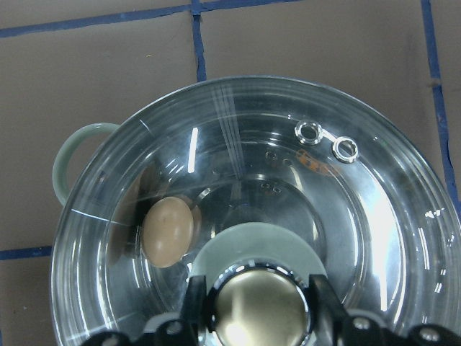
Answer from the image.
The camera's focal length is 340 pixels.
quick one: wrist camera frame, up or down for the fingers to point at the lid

up

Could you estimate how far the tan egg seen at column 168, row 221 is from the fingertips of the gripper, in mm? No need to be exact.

119

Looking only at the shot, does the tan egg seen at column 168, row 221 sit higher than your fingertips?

yes

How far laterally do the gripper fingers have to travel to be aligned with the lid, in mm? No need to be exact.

right 29

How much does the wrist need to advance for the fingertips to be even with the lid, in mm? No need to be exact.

81

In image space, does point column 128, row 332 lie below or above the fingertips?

below

